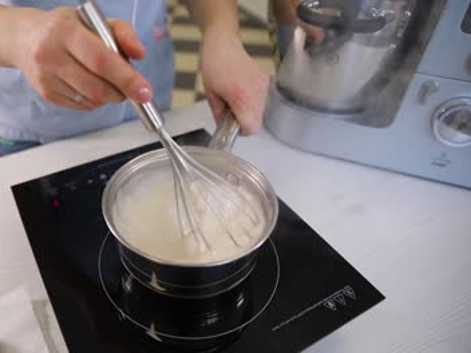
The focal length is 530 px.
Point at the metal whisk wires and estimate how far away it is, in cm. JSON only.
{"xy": [205, 198], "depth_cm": 49.3}
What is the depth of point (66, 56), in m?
0.41
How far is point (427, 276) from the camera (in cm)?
48.8
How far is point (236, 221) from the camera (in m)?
0.47
